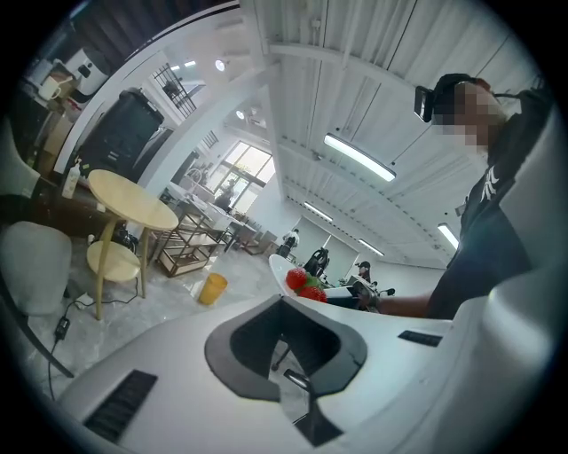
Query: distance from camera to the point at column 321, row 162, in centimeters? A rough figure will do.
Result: 227 cm or so.
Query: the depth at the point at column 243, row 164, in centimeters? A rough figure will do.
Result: Close to 346 cm.
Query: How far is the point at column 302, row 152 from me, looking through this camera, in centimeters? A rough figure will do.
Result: It's roughly 235 cm from the lens.
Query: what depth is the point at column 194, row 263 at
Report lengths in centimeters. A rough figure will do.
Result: 127 cm.
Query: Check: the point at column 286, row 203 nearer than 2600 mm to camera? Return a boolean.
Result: false
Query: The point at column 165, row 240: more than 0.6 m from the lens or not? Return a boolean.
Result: true
